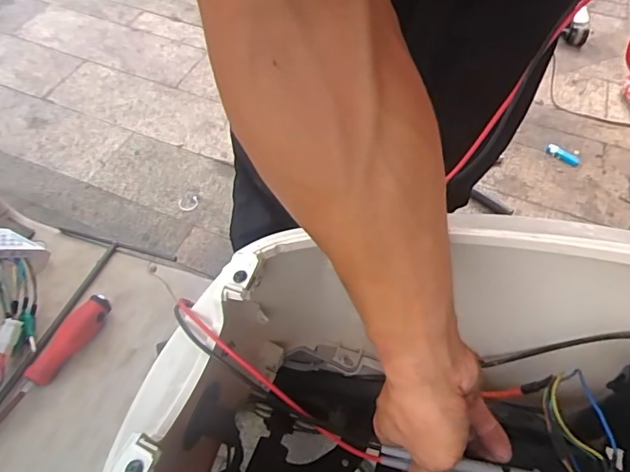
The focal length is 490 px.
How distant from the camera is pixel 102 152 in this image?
1.15m

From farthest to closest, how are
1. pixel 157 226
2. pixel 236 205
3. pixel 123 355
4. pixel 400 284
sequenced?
pixel 157 226, pixel 236 205, pixel 123 355, pixel 400 284

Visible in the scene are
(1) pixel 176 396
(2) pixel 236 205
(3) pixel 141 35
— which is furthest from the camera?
(3) pixel 141 35

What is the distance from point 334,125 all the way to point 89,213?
0.96m

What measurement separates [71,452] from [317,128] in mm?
448

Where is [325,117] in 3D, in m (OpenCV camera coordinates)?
(0.004, -0.053, 0.218)

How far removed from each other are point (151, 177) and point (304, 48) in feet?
3.28

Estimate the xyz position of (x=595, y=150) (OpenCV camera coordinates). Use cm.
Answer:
(71.6, -21.9, 128.8)

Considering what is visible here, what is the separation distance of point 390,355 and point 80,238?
0.52 meters

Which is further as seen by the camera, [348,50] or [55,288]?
[55,288]

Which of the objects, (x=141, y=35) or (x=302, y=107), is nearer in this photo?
(x=302, y=107)

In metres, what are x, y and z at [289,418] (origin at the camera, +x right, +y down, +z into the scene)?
(-0.033, 0.227, 0.610)

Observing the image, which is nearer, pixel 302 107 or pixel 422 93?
pixel 302 107

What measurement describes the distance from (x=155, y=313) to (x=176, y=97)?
863 mm

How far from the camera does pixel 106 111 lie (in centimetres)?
123.6

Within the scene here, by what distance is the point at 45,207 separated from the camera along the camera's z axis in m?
1.05

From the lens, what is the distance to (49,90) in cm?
123.6

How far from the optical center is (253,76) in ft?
0.69

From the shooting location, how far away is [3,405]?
19.64 inches

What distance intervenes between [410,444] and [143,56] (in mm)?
1375

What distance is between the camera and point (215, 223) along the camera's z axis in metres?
1.07

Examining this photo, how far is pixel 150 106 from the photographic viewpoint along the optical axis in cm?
126.5

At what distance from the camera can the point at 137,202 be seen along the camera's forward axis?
1074 mm
